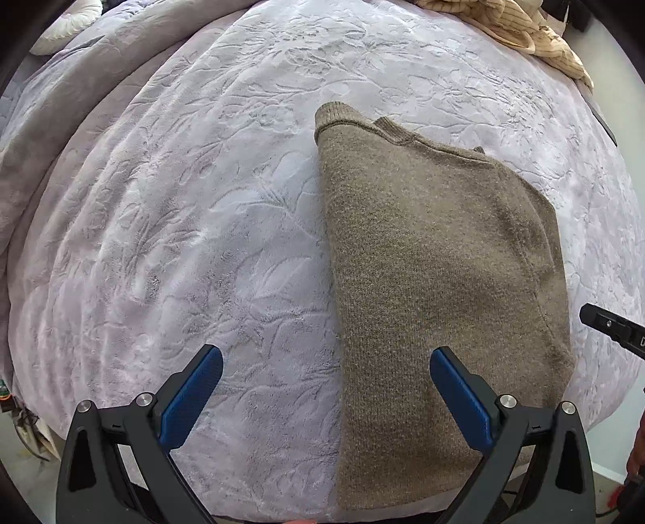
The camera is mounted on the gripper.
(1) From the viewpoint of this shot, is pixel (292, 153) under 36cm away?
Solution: yes
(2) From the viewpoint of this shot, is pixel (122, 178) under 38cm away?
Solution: yes
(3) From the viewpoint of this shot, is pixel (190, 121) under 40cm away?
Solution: yes
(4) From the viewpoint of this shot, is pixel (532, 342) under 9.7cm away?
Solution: no
